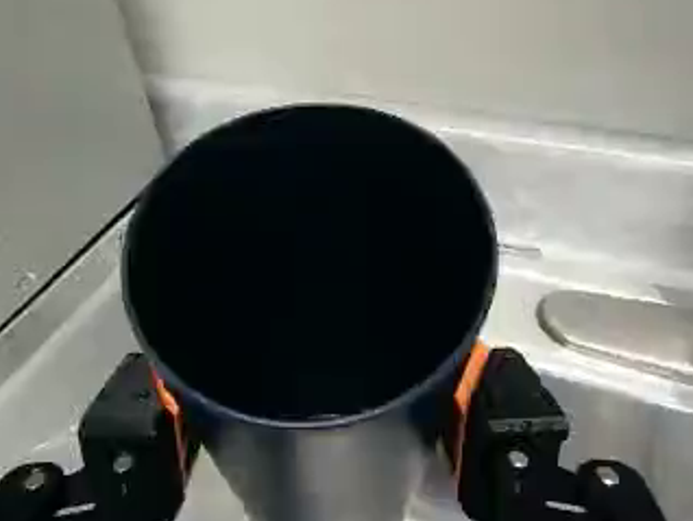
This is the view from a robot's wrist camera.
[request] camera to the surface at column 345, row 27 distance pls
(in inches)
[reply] The camera is 16.0 inches from the surface at column 345, row 27.
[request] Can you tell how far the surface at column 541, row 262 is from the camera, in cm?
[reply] About 43.2 centimetres.
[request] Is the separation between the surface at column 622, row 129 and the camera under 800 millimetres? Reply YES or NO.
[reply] YES
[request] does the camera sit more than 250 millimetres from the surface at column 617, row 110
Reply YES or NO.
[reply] YES
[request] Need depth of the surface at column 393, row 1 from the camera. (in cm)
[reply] Roughly 38.1 centimetres.
